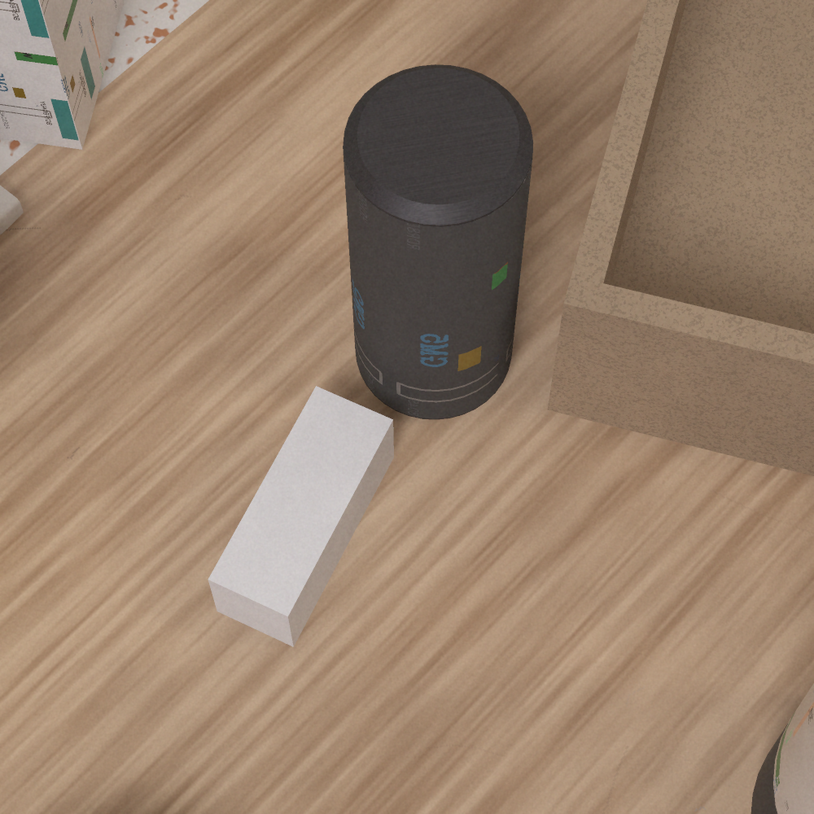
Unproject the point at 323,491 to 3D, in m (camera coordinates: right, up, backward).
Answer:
(-0.026, -0.026, -0.587)

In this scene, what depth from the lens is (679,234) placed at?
657mm

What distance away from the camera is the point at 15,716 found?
0.59 meters

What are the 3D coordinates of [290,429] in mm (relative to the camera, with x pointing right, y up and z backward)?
(-39, -7, -629)

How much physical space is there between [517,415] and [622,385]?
0.04 meters

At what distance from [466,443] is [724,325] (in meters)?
0.11

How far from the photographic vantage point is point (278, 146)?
677 mm

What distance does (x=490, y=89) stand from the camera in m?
0.53

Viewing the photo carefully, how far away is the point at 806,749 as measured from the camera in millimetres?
492

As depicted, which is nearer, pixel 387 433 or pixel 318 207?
pixel 387 433

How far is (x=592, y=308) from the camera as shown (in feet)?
1.85

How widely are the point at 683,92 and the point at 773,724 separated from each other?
23.5cm

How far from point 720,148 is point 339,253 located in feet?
0.47

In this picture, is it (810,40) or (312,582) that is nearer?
(312,582)

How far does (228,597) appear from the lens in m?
0.58

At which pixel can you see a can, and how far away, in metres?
[435,236], 0.517 metres

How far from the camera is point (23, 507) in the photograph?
0.62 metres

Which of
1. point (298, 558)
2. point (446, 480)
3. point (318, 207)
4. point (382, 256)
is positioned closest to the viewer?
point (382, 256)
